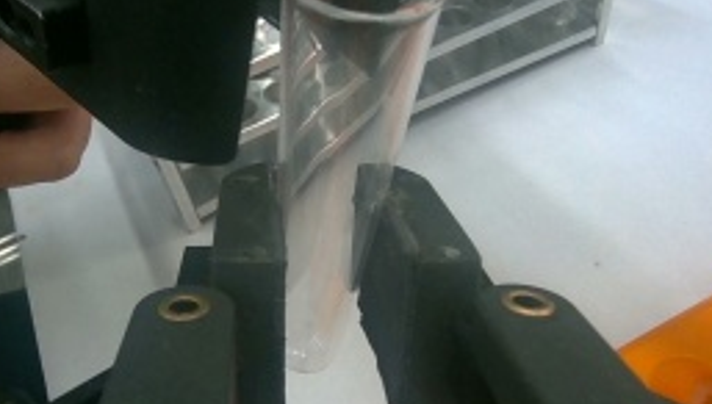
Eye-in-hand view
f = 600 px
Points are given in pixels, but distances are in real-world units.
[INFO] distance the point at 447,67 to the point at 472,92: 2.3 cm
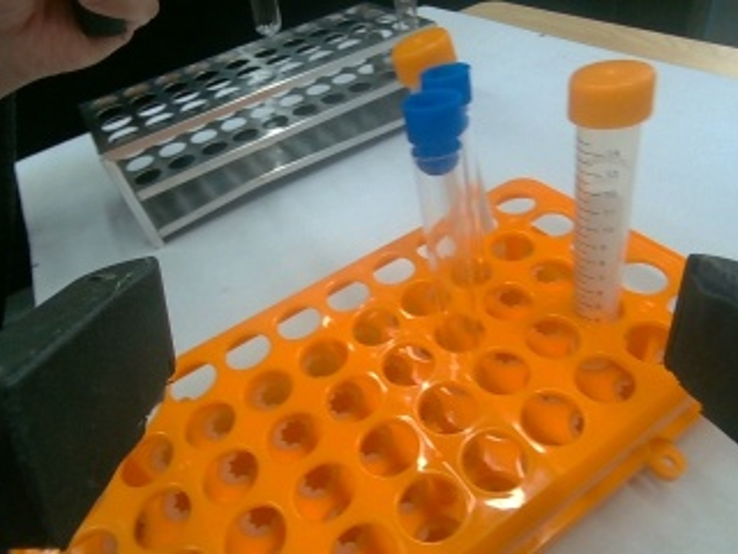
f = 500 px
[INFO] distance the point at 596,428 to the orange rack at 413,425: 5.4 cm
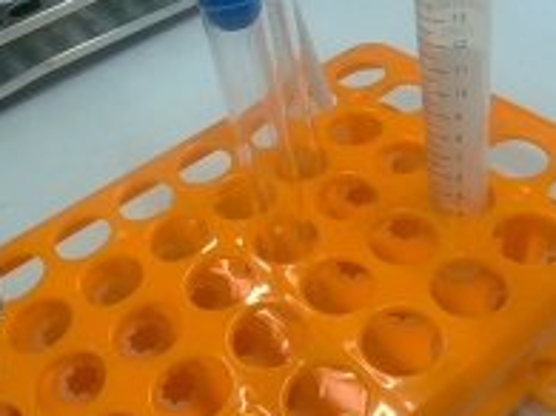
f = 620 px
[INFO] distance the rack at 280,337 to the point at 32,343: 6.9 cm
